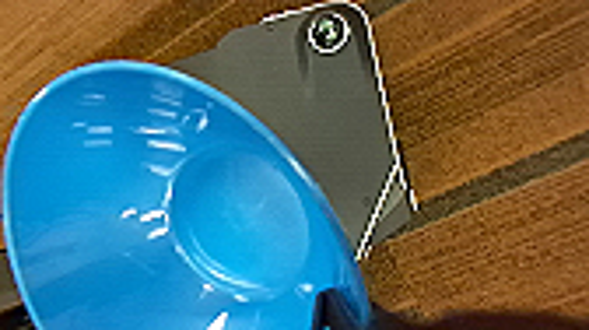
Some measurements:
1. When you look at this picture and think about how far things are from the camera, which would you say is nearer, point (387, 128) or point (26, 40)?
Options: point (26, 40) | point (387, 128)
point (387, 128)
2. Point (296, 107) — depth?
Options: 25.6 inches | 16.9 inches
16.9 inches
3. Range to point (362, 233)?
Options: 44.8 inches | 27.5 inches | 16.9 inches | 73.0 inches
16.9 inches
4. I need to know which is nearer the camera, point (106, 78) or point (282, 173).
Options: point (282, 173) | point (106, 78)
point (106, 78)
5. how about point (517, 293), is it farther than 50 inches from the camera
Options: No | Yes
No
